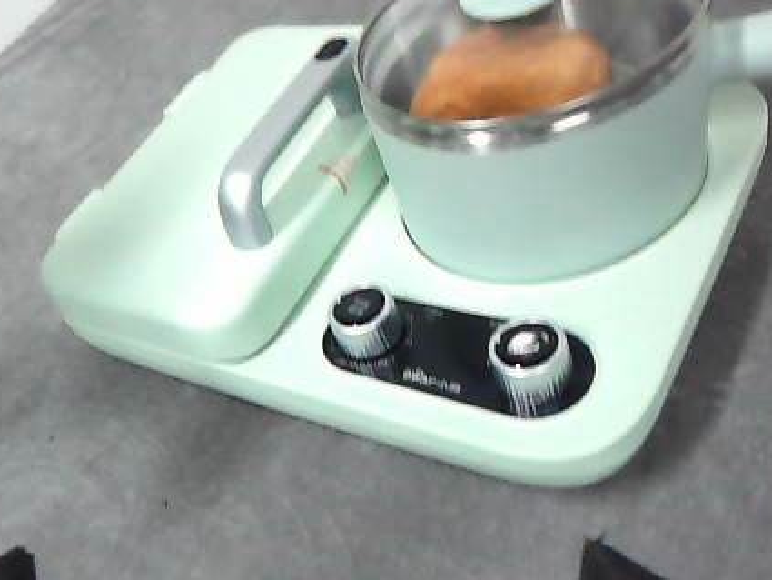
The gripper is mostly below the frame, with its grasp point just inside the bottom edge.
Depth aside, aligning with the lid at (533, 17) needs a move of 9.8 cm to the right and 8.8 cm up.
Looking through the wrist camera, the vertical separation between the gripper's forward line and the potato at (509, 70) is 6.7 cm up.
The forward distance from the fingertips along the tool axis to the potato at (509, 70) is 28.0 cm.
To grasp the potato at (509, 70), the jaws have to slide right.
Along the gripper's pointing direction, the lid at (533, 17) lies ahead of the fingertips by 28.5 cm.
